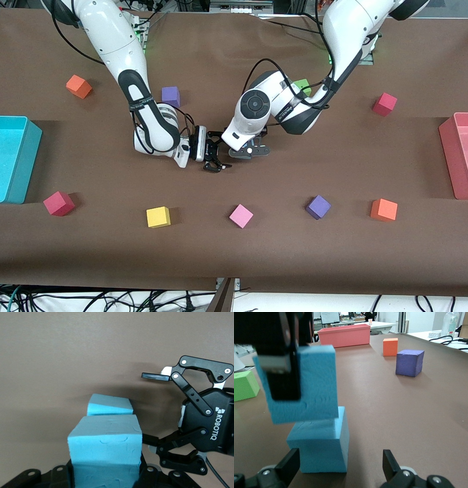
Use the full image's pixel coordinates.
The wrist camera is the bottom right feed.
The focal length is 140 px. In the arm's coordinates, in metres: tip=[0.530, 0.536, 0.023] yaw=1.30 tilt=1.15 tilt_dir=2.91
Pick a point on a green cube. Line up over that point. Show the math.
Green cube: pixel (245, 385)
Spot straight below the gripper: (342, 452)
Gap right in the image ~ -0.269 m
Gap up in the image ~ 0.236 m
Image right, in the arm's axes = (cos(yaw), sin(yaw)) = (cos(1.30), sin(1.30)) = (0.267, 0.964)
Image up, in the arm's axes = (-sin(yaw), cos(yaw)) = (-0.964, 0.267)
Move = gap right * image right + gap up * image up = -0.269 * (0.267, 0.964) + 0.236 * (-0.964, 0.267) = (-0.299, -0.196) m
Goal = tip + move = (0.530, 0.536) + (-0.299, -0.196) = (0.231, 0.340) m
Distance to move = sqrt((-0.299)**2 + (-0.196)**2) = 0.358 m
Lined up before the move (within 0.02 m)? 0.358 >= 0.02, so no
